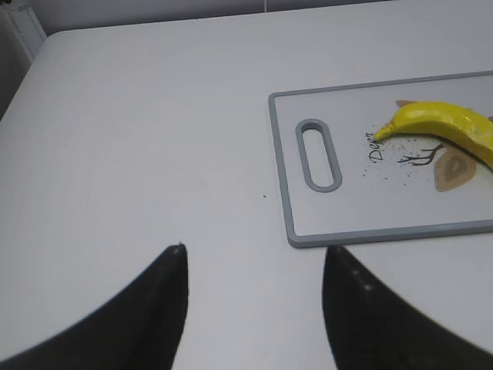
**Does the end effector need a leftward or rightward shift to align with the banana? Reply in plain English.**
To reach the banana, the hand has to go right.

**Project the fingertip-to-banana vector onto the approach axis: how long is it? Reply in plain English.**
The approach-axis offset between the TCP and the banana is 30.6 centimetres.

